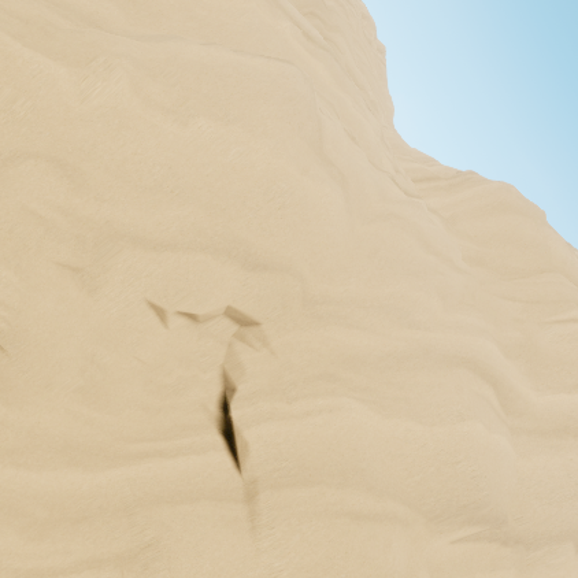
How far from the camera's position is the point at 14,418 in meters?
6.59

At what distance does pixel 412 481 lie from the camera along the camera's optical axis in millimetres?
6685

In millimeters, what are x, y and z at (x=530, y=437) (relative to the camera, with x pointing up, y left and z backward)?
(-2651, -4280, -7753)

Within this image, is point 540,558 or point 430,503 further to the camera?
point 540,558

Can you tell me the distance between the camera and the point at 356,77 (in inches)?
624

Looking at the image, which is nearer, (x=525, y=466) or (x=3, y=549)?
(x=3, y=549)

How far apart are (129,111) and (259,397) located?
15.8ft

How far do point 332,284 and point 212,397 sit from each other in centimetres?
287

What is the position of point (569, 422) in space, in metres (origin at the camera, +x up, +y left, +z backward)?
(-2.43, -5.05, -7.93)

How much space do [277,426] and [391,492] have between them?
76.1 inches

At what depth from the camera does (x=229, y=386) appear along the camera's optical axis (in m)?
7.40

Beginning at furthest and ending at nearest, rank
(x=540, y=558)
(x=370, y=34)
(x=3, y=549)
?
(x=370, y=34) → (x=540, y=558) → (x=3, y=549)

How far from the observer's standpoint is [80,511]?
21.5ft

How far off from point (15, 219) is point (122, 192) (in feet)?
4.92

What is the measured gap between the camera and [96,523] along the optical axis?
6393 mm

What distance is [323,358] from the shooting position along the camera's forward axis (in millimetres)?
7256

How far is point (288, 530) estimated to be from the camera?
234 inches

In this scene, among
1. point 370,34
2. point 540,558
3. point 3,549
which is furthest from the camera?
point 370,34

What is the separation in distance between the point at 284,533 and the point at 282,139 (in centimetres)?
595

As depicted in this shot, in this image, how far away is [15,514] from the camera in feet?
20.7

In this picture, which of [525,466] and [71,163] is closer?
[71,163]

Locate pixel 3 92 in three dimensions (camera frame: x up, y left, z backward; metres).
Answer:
(2.79, 4.09, -6.31)

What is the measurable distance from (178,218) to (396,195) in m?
4.78
